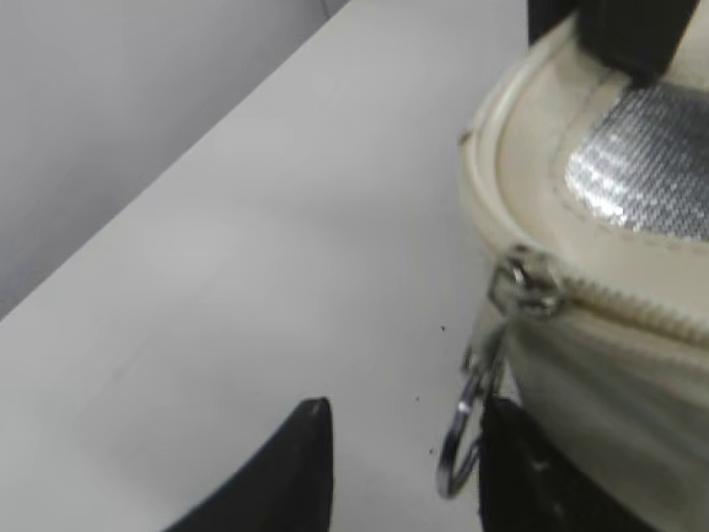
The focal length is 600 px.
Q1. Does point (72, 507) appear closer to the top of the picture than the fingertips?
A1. no

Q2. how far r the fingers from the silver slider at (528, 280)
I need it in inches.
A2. 2.0

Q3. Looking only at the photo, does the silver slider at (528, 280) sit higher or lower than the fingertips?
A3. higher

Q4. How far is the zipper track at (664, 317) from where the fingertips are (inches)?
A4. 2.4

